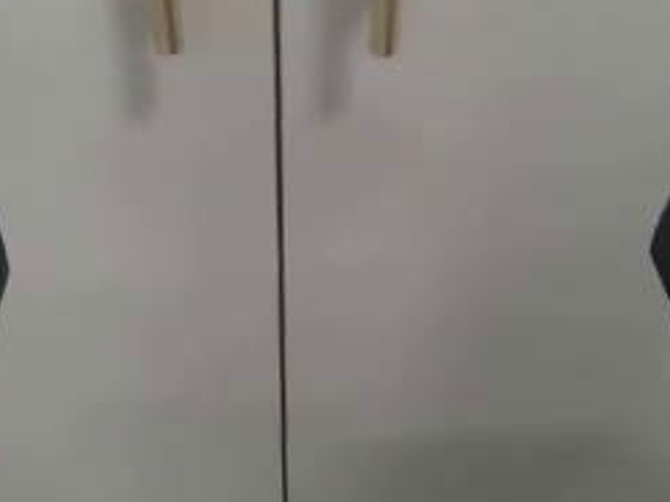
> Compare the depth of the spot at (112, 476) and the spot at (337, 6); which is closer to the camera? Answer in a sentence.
The nearer one is the spot at (337, 6).
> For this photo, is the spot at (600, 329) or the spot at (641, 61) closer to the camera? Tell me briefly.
Closer: the spot at (641, 61)
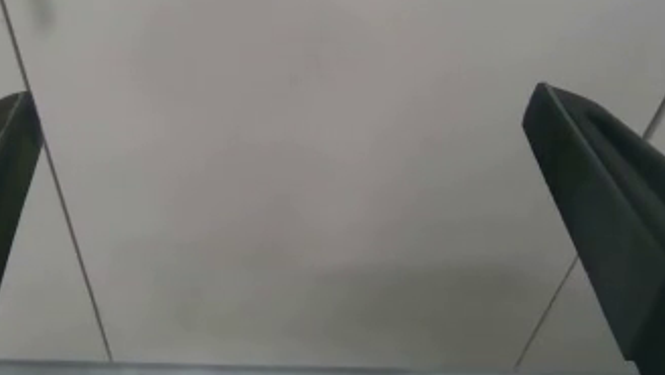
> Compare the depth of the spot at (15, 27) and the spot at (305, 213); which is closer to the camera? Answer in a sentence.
The nearer one is the spot at (15, 27).
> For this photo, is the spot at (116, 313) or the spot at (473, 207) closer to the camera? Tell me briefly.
Closer: the spot at (473, 207)
